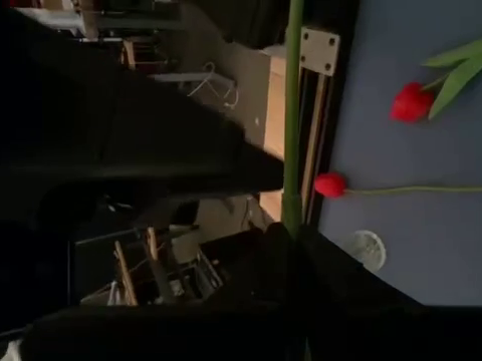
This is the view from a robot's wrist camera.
Operator: How wide is the red tulip at <415, 99>, so I know how far to open the claw? Report lengths in cm.
Robot: Approximately 3.4 cm.
Operator: I want to know how far the red tulip at <415, 99> is from the long green stem at <292, 205>. Report lengths in cm.
Robot: About 26.9 cm.
Operator: The red tulip at <415, 99> and the long green stem at <292, 205>: which of them is farther from the lens?
Robot: The red tulip, by depth.
